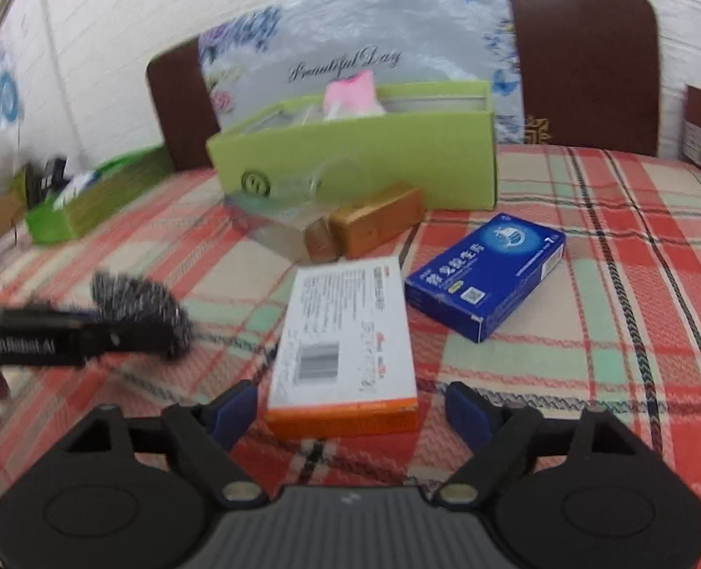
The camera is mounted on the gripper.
1. The scrubber at (151, 302) vs the surface at (419, 423), which is nearer the lens?
[A] the surface at (419, 423) [B] the scrubber at (151, 302)
[A]
2. The surface at (439, 506) vs the blue box at (488, 272), which is nearer the lens?
[A] the blue box at (488, 272) [B] the surface at (439, 506)
[B]
3. The surface at (530, 10) vs the surface at (386, 28), which is nearer the lens?
[A] the surface at (530, 10) [B] the surface at (386, 28)
[A]
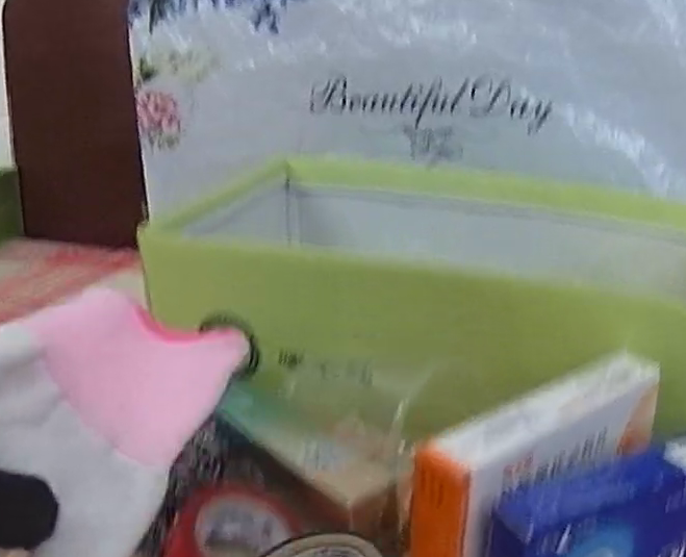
4. The surface at (199, 502) vs the surface at (248, 39), which is nearer the lens?
[A] the surface at (248, 39) [B] the surface at (199, 502)
[B]
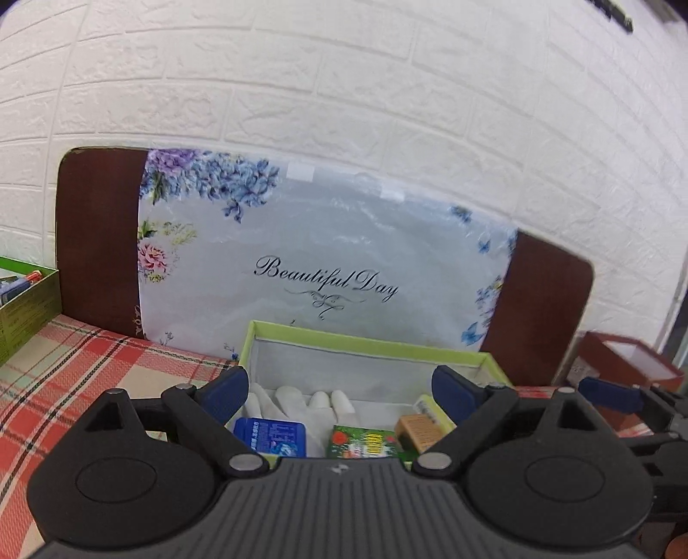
5. The green carton at (366, 443) vs the blue pack at (271, 437), which is nearer the lens?
[A] the blue pack [B] the green carton
[A]
